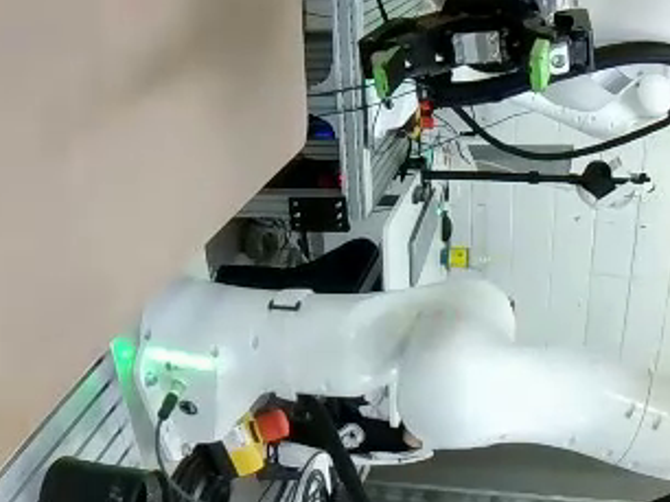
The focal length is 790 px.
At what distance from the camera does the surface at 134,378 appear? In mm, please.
801mm
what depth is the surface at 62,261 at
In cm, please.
46.9cm
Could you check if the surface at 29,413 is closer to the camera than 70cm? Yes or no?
Yes
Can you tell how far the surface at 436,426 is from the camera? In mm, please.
731mm
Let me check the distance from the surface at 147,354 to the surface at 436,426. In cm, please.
30.8cm
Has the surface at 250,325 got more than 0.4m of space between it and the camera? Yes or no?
Yes
